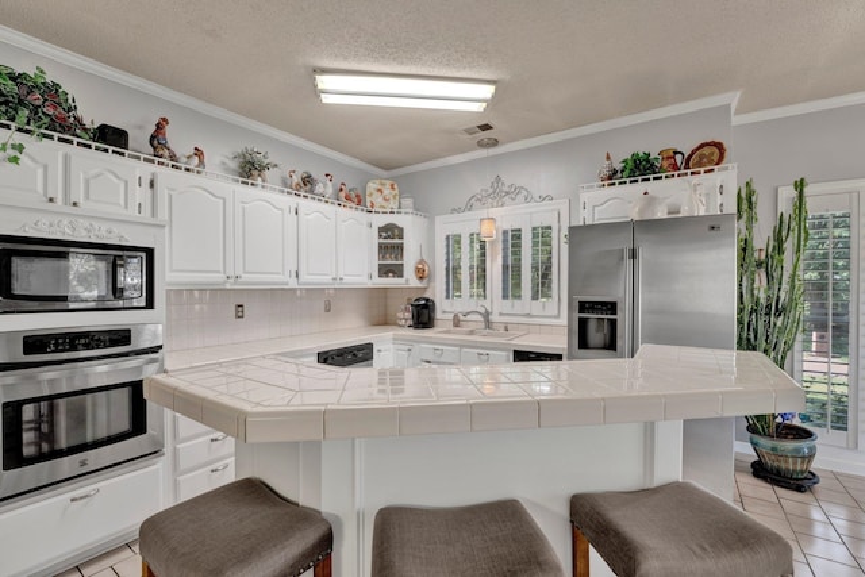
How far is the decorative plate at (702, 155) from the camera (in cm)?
261.7
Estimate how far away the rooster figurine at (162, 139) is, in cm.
238.3
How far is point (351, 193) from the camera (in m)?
3.78
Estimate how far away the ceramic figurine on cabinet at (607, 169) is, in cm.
290.8
